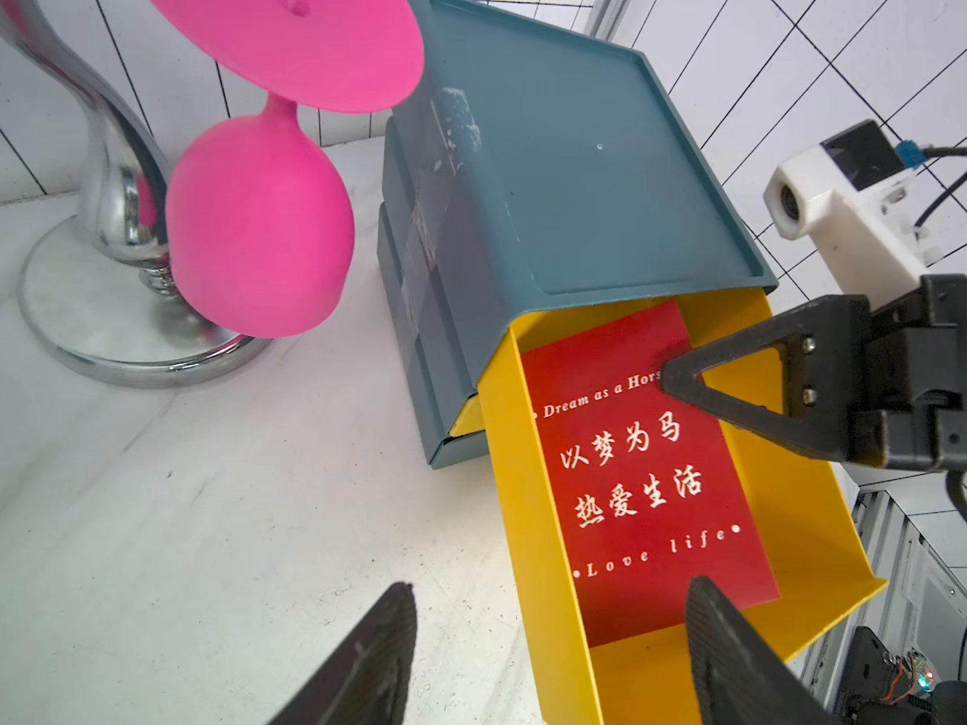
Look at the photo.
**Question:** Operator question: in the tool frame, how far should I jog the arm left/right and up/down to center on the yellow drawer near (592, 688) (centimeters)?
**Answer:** Right: 1.8 centimeters; down: 6.5 centimeters.

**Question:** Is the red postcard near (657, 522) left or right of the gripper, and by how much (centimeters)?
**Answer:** Right: 5.8 centimeters.

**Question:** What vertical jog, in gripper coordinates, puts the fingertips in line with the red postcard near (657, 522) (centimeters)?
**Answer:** Down: 6.7 centimeters.

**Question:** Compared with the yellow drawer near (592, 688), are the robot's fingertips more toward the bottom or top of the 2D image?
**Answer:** Top.

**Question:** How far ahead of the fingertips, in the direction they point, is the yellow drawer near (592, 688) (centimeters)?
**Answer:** Approx. 1.3 centimeters.

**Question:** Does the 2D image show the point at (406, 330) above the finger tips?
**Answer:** Yes.

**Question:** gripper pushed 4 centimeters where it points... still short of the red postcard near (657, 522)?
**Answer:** Yes.

